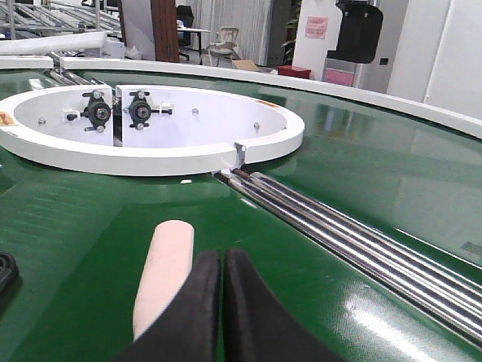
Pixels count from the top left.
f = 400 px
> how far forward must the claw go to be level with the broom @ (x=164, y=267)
Around 17.3 cm forward.
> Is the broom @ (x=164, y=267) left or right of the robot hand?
left
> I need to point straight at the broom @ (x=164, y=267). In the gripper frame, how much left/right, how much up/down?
You'd move 4.3 cm left and 11.0 cm down.
